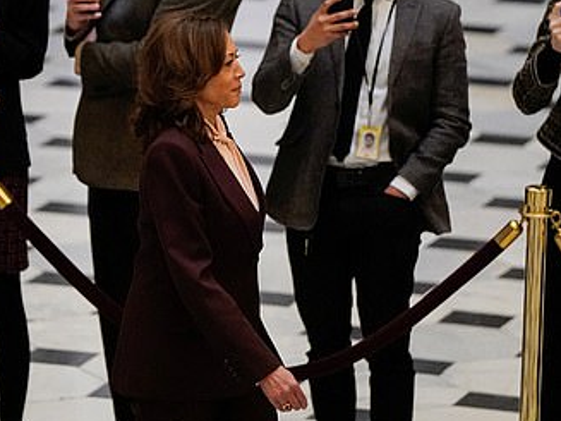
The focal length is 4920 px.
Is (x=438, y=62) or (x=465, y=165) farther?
(x=465, y=165)

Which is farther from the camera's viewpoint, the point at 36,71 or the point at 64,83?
the point at 64,83

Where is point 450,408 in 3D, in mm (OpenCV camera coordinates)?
(591, 686, 17140)

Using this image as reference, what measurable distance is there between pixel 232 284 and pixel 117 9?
3163mm

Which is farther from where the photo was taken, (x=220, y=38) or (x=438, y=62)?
(x=438, y=62)

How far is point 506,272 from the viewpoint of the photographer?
67.8 ft

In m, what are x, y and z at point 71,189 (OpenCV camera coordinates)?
(-0.98, -0.10, 22.93)

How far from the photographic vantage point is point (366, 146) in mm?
14503

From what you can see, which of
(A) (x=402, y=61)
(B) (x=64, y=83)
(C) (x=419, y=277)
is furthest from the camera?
(B) (x=64, y=83)

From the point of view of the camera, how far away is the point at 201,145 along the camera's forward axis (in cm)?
1203

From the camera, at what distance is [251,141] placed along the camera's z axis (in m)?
24.9

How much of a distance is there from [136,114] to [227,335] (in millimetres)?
718

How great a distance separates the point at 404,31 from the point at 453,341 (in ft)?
14.4

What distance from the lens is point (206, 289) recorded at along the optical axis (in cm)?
1176

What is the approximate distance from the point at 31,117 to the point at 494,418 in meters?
8.89

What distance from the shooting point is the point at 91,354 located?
59.6 ft

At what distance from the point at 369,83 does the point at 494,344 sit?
166 inches

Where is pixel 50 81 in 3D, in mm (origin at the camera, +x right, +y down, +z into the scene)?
(-1268, -710, 27138)

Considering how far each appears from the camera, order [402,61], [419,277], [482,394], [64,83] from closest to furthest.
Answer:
[402,61] < [482,394] < [419,277] < [64,83]

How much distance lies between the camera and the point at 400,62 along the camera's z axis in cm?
1447

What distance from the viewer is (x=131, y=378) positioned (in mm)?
12180

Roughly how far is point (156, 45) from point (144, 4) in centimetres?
299

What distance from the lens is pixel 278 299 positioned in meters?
19.8
